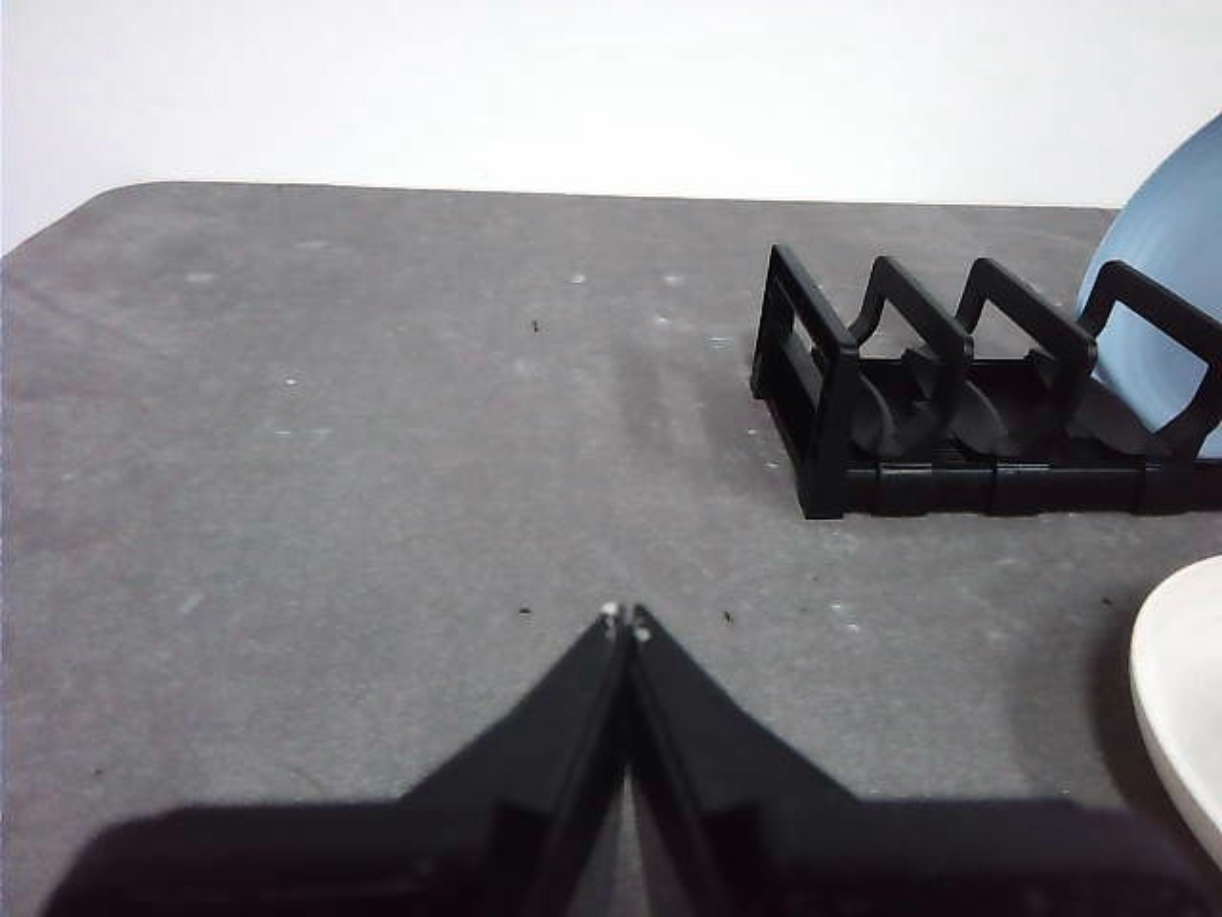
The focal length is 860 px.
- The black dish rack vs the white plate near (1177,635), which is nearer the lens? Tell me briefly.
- the white plate
